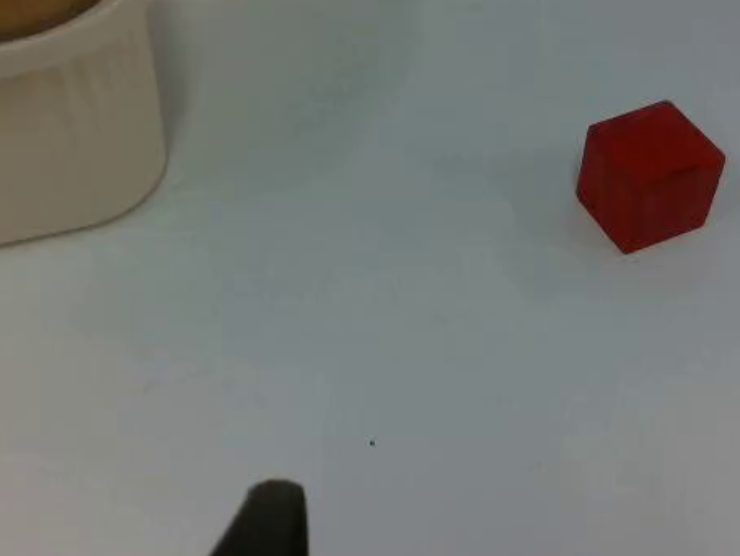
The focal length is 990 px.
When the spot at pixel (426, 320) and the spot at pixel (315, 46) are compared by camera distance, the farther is the spot at pixel (315, 46).
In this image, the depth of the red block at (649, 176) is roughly 49.4 cm.
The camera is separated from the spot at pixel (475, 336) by 49.3 cm.
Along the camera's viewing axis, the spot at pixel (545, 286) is 51.5 cm out.
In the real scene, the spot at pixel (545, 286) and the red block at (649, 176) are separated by 7.5 cm, point to point.
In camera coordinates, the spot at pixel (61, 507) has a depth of 43.5 cm.
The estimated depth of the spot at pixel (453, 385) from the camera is 47.4 cm.
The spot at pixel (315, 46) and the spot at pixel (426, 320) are 24.4 cm apart.
